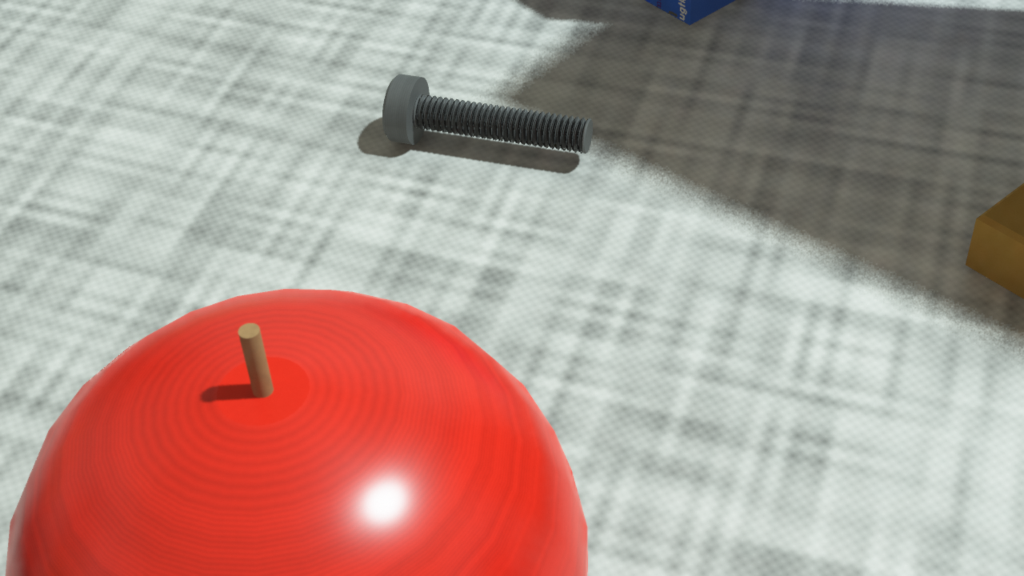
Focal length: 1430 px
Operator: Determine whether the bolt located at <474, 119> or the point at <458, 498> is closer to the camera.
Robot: The point at <458, 498>.
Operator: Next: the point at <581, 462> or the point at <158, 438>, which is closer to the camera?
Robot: The point at <158, 438>.
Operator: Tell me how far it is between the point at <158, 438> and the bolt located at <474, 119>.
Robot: 15.9 cm.
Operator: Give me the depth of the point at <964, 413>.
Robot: 26.0 cm.
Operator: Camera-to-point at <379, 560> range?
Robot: 16.2 cm.
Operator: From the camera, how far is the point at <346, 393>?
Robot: 17.3 cm.
